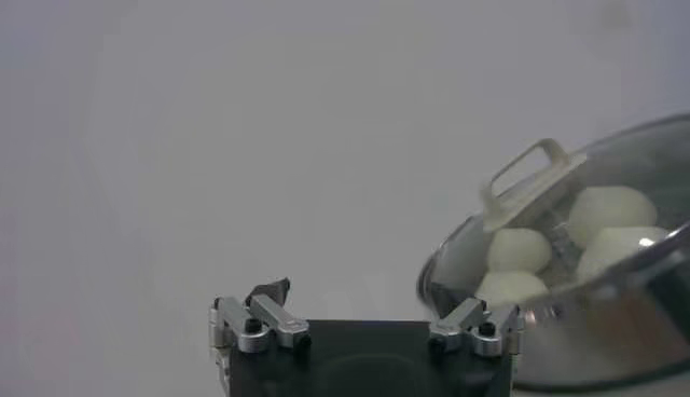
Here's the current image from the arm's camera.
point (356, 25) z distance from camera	65.7 centimetres
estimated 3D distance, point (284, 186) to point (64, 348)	50.7 centimetres
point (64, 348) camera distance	65.1 centimetres
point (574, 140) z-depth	64.4 centimetres
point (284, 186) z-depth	66.3 centimetres
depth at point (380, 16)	65.6 centimetres
